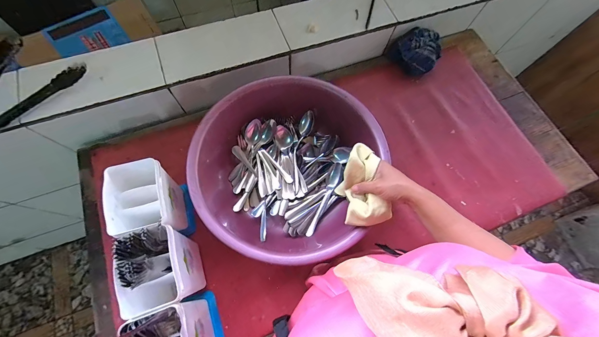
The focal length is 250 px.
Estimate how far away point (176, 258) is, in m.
0.416
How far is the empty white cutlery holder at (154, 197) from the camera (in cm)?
50.0
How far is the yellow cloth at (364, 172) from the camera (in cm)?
45.5
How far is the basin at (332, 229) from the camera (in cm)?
56.2
